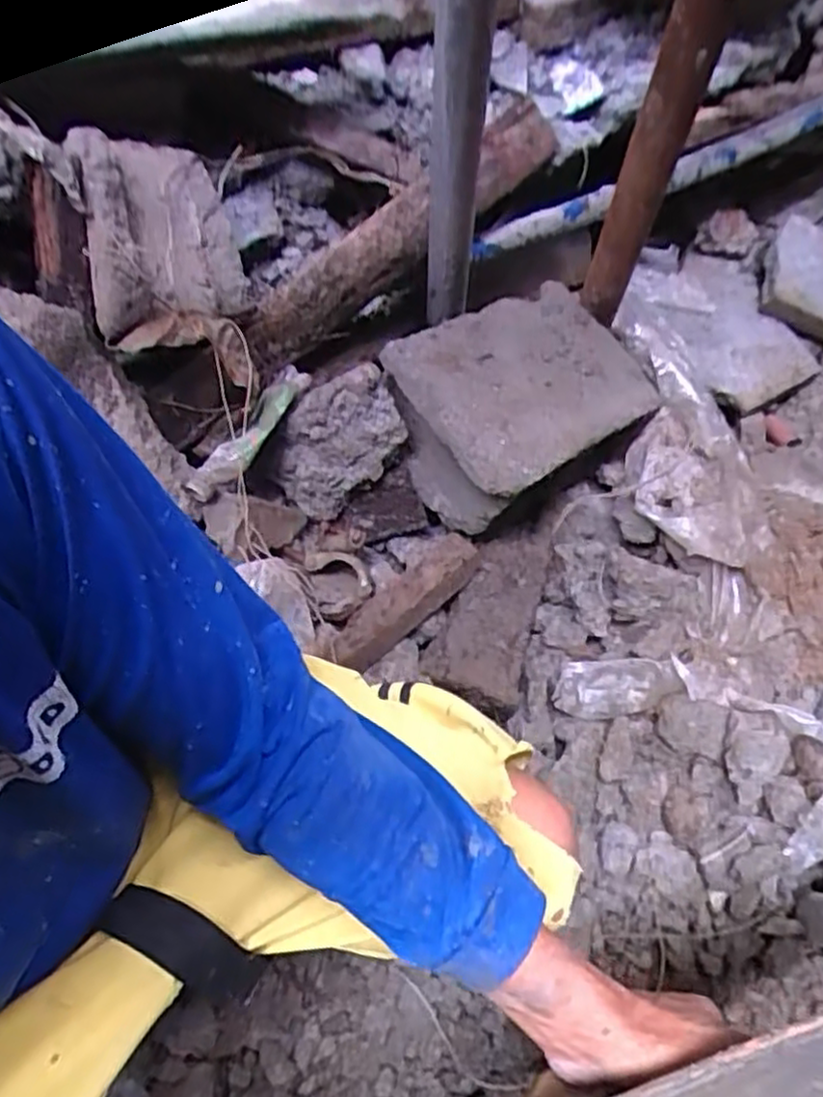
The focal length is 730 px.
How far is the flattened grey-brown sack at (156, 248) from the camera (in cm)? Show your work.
Edges: (71, 129), (117, 340)
Actual span ≈ 22.6 cm
Span in pixels = sqrt((117 - 71)^2 + (340 - 129)^2) = 216 px
Depth = focal length * actual span / span in pixels = 730 * 22.6 / 216 = 76.4 cm
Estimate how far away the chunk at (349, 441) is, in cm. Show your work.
Edges: (283, 491), (391, 394)
Actual span ≈ 16.6 cm
Span in pixels = sqrt((391 - 283)^2 + (491 - 394)^2) = 145 px
Depth = focal length * actual span / span in pixels = 730 * 16.6 / 145 = 83.6 cm
